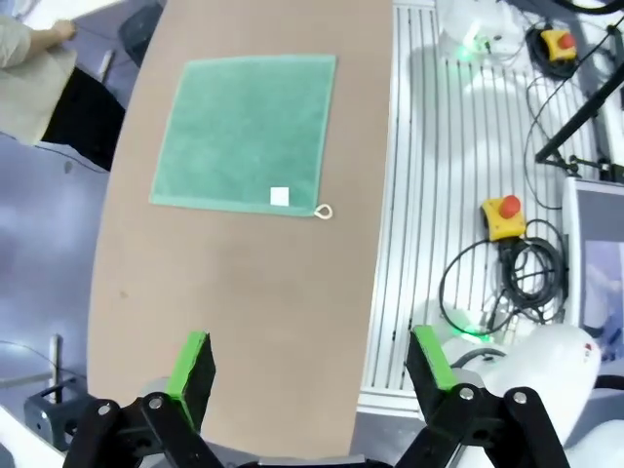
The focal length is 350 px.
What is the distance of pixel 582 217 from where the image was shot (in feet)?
1.941

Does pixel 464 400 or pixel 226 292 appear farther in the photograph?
pixel 226 292

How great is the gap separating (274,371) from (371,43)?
26.05 inches

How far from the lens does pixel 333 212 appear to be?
0.608 m

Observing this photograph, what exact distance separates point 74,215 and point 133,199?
1527 millimetres

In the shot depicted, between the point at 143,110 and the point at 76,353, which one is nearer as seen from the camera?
the point at 143,110

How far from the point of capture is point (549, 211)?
0.666 meters

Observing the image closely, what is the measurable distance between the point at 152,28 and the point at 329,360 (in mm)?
1625

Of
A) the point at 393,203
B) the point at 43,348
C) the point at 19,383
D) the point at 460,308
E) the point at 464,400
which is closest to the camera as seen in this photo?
the point at 464,400

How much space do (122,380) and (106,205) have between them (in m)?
0.388

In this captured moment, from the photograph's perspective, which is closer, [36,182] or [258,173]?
[258,173]

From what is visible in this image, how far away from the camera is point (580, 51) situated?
25.79 inches

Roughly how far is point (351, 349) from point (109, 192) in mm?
612

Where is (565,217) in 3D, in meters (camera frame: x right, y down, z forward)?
(0.560, -0.050, 0.633)

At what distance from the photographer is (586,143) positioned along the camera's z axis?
661 mm

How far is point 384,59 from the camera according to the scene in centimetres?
62.8

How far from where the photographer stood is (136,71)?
1.840 metres

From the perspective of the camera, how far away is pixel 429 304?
0.691m

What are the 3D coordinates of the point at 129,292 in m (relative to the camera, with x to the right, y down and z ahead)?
(-0.376, 0.106, 0.664)

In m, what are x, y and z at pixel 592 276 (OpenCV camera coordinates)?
(0.593, 0.075, 0.574)

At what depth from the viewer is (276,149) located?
2.108 feet

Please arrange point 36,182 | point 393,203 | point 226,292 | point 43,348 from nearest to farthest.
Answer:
1. point 226,292
2. point 393,203
3. point 43,348
4. point 36,182

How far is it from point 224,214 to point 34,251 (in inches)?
81.41
